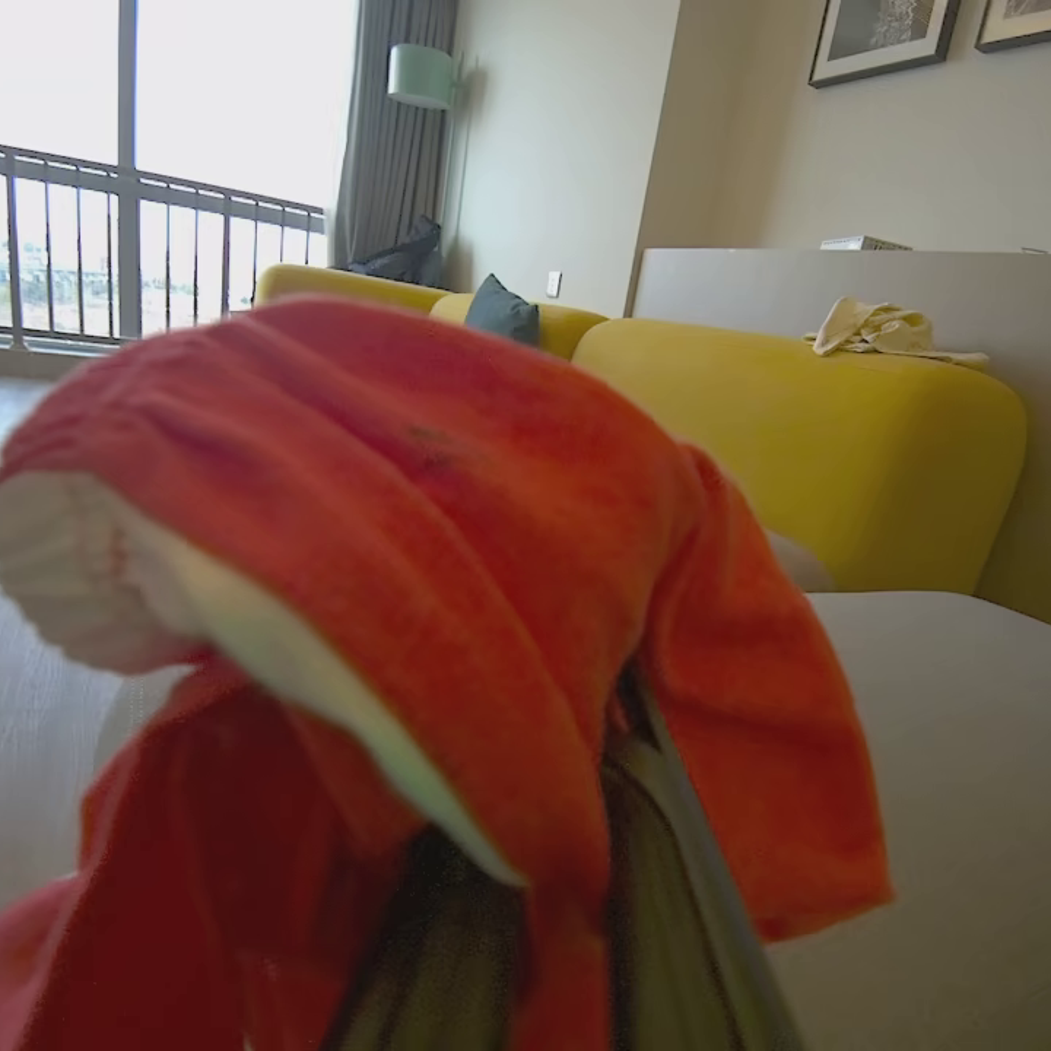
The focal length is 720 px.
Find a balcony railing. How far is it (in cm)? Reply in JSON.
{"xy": [12, 238], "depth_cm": 295.0}
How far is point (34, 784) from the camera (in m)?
0.860
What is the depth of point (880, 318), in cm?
123.3
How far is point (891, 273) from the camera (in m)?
1.308
